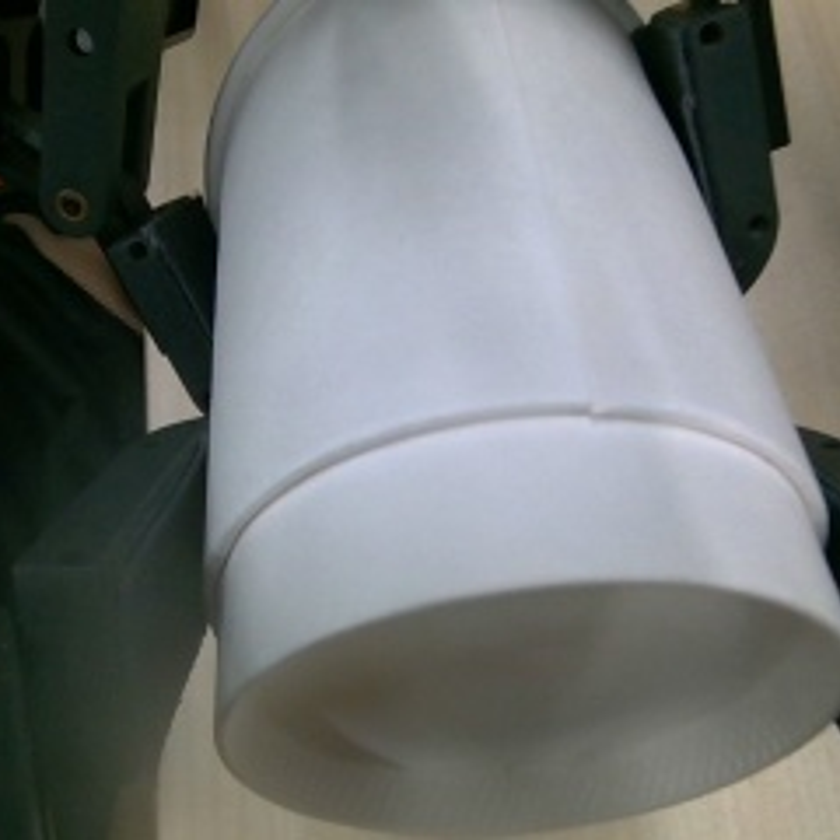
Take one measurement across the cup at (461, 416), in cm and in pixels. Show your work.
Physical span: about 5.5 cm
Edges: (211, 416), (789, 416)
Span in the image = 789 - 211 = 578 px
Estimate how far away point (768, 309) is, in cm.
18.4
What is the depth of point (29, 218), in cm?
35.3
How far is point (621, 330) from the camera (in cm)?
6.4
